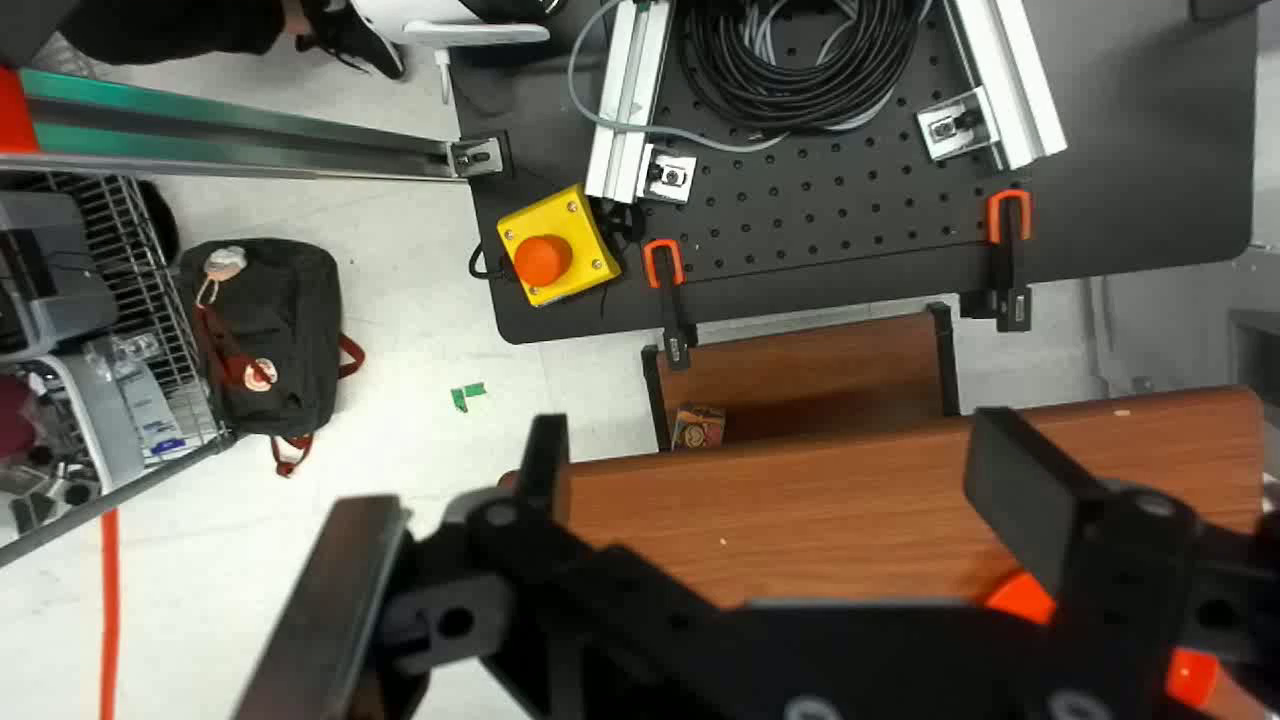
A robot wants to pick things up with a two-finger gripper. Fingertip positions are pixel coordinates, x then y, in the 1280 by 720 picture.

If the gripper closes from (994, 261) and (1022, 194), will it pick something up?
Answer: No

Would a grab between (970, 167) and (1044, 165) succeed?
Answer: No

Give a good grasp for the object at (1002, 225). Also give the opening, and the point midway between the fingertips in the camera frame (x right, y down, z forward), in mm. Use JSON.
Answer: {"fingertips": [[984, 264], [1034, 256]], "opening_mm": 36, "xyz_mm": [286, -79, 573]}

